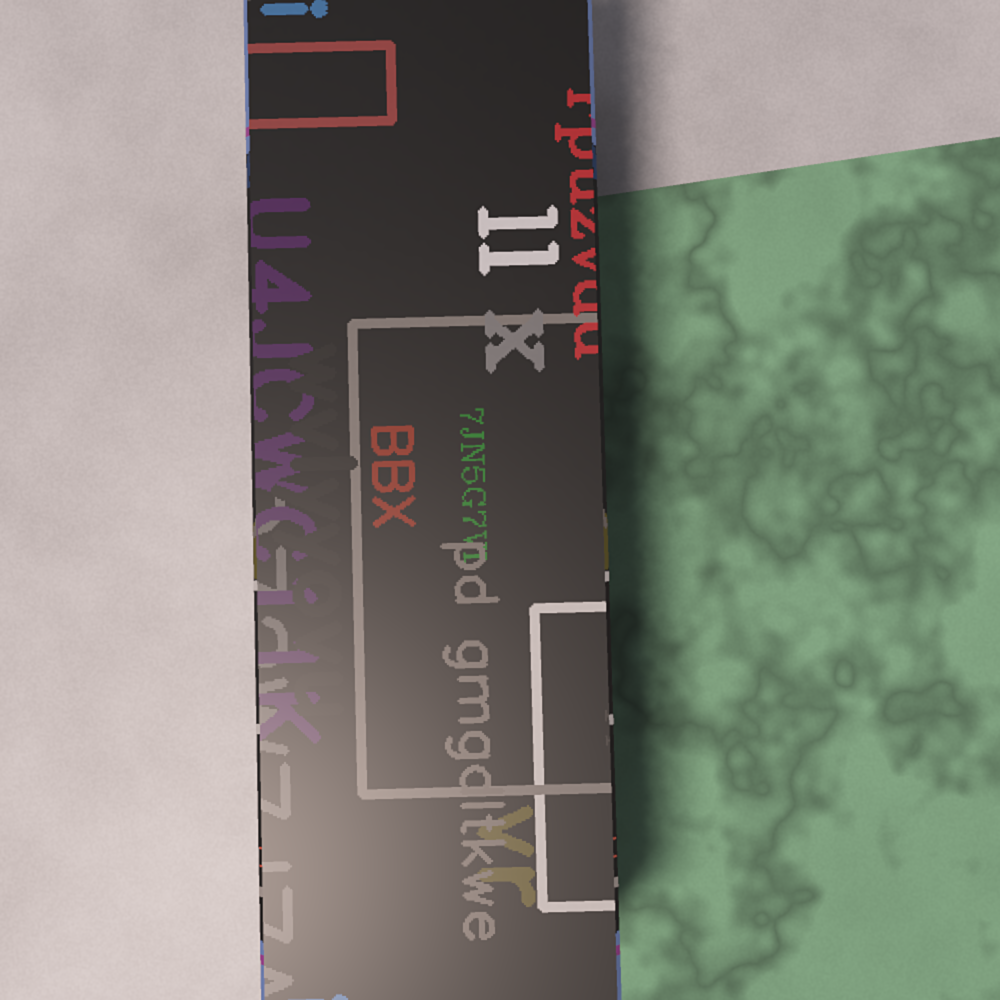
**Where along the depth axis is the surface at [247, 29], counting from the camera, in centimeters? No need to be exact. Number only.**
27

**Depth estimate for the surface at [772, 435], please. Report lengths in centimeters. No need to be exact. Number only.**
34

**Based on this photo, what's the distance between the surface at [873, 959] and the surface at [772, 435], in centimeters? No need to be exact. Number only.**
12

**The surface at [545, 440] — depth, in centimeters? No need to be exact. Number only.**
26

